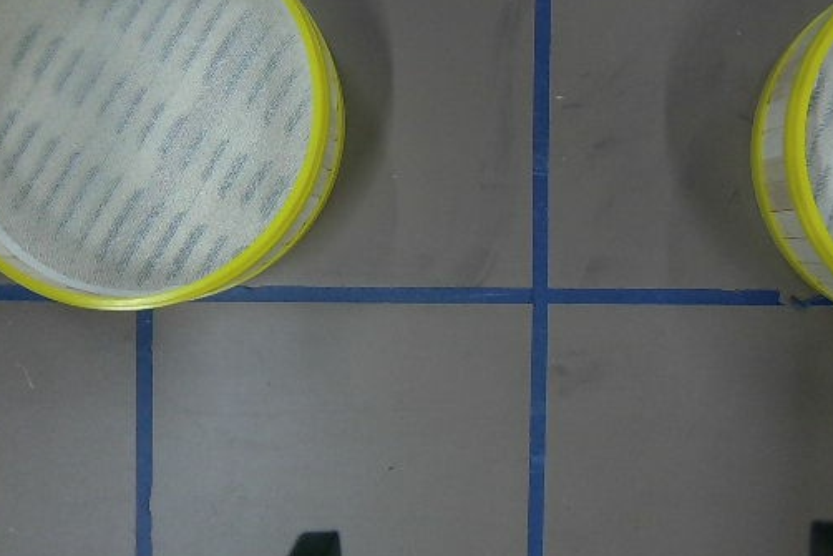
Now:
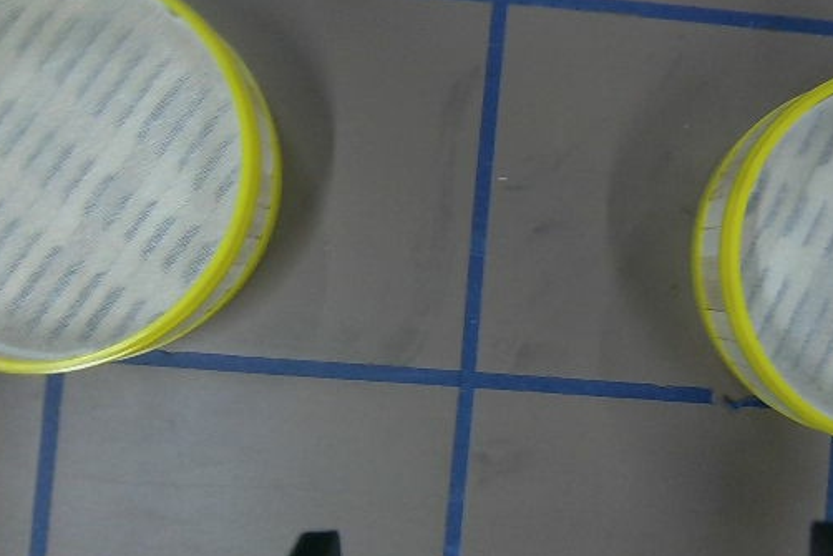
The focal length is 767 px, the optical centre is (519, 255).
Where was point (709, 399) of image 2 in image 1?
[777, 300]
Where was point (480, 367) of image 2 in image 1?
[551, 283]
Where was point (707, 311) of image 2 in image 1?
[772, 213]
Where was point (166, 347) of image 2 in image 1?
[248, 282]
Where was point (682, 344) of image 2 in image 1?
[747, 248]
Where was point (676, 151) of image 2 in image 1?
[729, 58]
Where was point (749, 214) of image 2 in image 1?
[810, 113]
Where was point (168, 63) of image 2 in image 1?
[229, 2]
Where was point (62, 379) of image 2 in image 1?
[150, 318]
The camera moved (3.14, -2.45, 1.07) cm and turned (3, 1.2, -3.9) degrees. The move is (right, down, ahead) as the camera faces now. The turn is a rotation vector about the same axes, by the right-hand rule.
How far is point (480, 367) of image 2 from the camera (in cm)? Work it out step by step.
Same point in image 1: (551, 283)
Lens distortion: small
Without the rotation = (551, 283) rotated by (-3, -1.2, 3.9) degrees = (532, 325)
Parallax in x = 532 - 480 = 52 px
Pixels from centre = 532 - 519 = 13 px
Depth = (focal length * move right - pixels from centre * move ahead) / parallax = (767 * 3.14 - 13 * 1.07) / 52 = (2408.38 - 13.91) / 52 = 2394.47 / 52 = 46.0 cm
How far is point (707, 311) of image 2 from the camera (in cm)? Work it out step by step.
Same point in image 1: (772, 213)
Lens distortion: small
Without the rotation = (772, 213) rotated by (-3, -1.2, 3.9) degrees = (755, 270)
Parallax in x = 755 - 707 = 48 px
Pixels from centre = 755 - 519 = 236 px
Depth = (focal length * move right - pixels from centre * move ahead) / parallax = (767 * 3.14 - 236 * 1.07) / 48 = (2408.38 - 252.52) / 48 = 2155.86 / 48 = 44.9 cm
